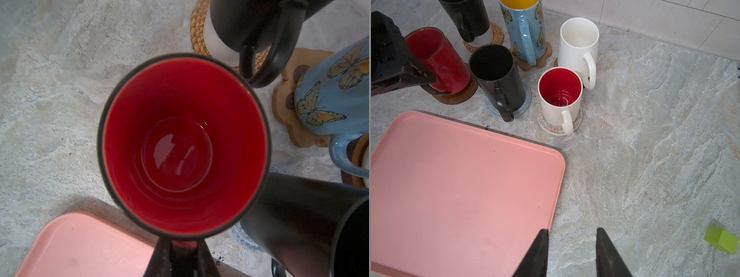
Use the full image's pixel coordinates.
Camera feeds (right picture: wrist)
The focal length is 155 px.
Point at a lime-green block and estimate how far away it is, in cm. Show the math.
Pixel: (720, 239)
Edge pixels: (718, 249), (726, 230)
Size in pixels = sqrt((726 - 718)**2 + (249 - 230)**2) = 21 px
Real size ~ 3.7 cm
Distance from the camera = focal length * real size / size in pixels = 155 * 3.7 / 21 = 27.3 cm
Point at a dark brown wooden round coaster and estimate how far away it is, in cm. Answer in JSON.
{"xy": [460, 94], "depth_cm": 36.2}
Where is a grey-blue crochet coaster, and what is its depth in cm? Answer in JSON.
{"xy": [526, 100], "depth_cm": 37.3}
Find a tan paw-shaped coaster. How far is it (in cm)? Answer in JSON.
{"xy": [542, 60], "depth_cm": 41.0}
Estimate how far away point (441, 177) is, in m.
0.316
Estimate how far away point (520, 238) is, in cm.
29.0
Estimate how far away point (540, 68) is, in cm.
41.2
